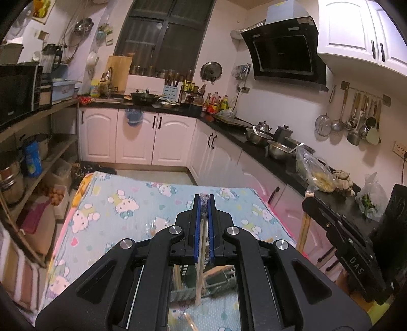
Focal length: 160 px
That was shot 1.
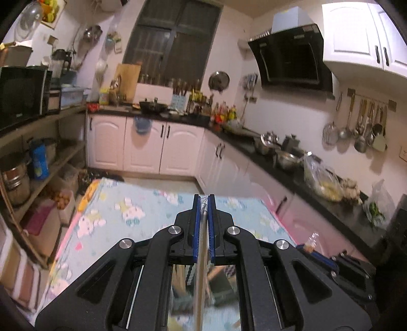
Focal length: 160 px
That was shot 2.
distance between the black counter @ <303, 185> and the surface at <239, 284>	676 mm
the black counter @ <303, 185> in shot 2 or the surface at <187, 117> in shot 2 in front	the black counter @ <303, 185> in shot 2
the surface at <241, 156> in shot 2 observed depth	1043 mm
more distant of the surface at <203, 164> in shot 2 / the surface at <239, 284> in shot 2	the surface at <203, 164> in shot 2
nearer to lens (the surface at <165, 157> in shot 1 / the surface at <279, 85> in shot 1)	the surface at <279, 85> in shot 1
